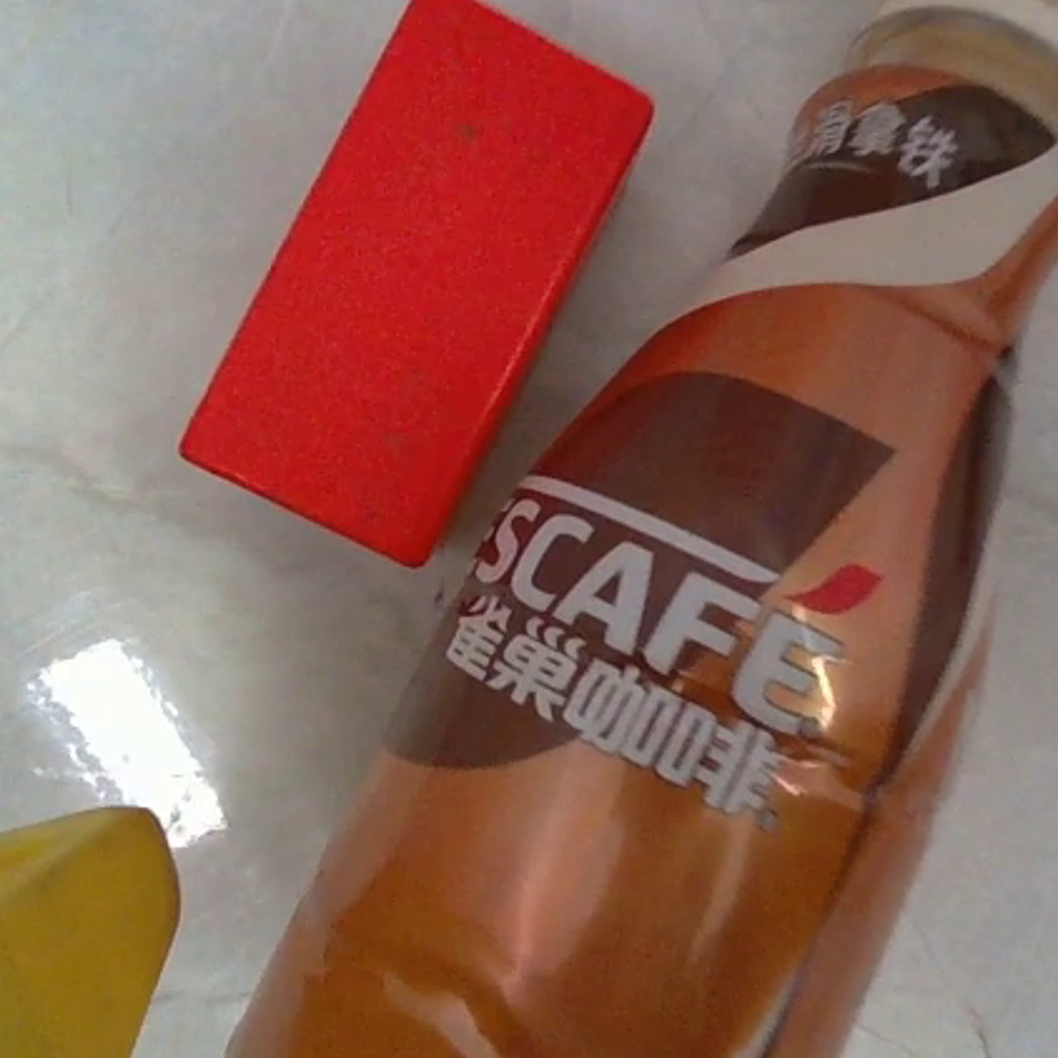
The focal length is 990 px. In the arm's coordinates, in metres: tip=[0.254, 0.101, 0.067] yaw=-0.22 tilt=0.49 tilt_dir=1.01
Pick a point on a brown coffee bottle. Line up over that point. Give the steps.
Brown coffee bottle: at (723, 638)
Going straight down, the gripper lands at: (666, 862)
Gap right in the picture ≈ 0.004 m
Gap up in the picture ≈ 0.021 m
Picture right, in the arm's axes = (cos(yaw), sin(yaw)) = (cos(-0.22), sin(-0.22)) = (0.976, -0.218)
Picture up, in the arm's axes = (-sin(yaw), cos(yaw)) = (0.218, 0.976)
Move = gap right × picture right + gap up × picture up = 0.004 × (0.976, -0.218) + 0.021 × (0.218, 0.976) = (0.008, 0.020) m
Target = tip + move = (0.254, 0.101) + (0.008, 0.020) = (0.262, 0.121) m
Distance to move = √(0.008² + 0.020²) = 0.022 m
Lined up to begin with (within 0.02 m)? 0.022 ≥ 0.02, so no
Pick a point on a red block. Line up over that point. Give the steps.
Red block: at (422, 261)
Going straight down, the gripper lands at: (666, 862)
Gap right in the picture ≈ -0.023 m
Gap up in the picture ≈ 0.060 m
Picture right, in the arm's axes = (cos(yaw), sin(yaw)) = (cos(-0.22), sin(-0.22)) = (0.976, -0.218)
Picture up, in the arm's axes = (-sin(yaw), cos(yaw)) = (0.218, 0.976)
Move = gap right × picture right + gap up × picture up = -0.023 × (0.976, -0.218) + 0.060 × (0.218, 0.976) = (-0.009, 0.064) m
Target = tip + move = (0.254, 0.101) + (-0.009, 0.064) = (0.245, 0.165) m
Distance to move = √((-0.009)² + 0.064²) = 0.065 m
Lined up to begin with (within 0.02 m)? 0.065 ≥ 0.02, so no
